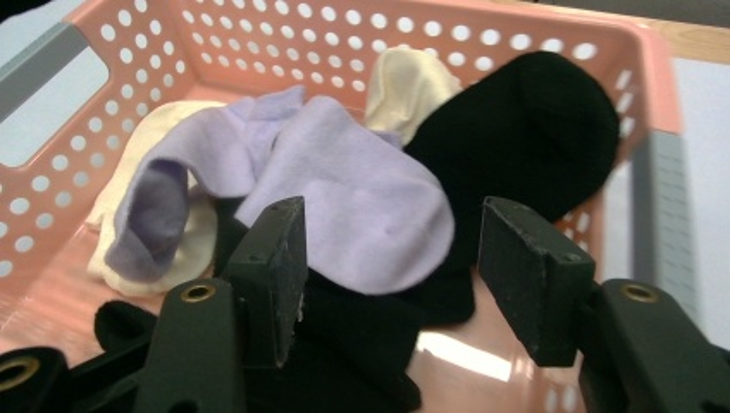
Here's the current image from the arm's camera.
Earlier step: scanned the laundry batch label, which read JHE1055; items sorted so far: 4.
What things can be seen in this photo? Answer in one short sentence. A pink basket with gray handles holds lavender, cream and black socks or similar cloth items, with black gripper fingers in front.
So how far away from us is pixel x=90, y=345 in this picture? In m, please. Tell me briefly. Around 0.189 m.
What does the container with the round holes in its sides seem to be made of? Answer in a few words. Pink plastic
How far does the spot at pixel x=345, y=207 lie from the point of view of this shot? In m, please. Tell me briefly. Looks like 0.183 m.
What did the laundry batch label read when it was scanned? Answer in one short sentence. The laundry batch label read JHE1055.
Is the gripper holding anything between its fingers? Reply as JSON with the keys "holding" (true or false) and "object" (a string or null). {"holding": false, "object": null}
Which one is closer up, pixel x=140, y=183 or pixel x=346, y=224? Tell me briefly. Should be pixel x=140, y=183.
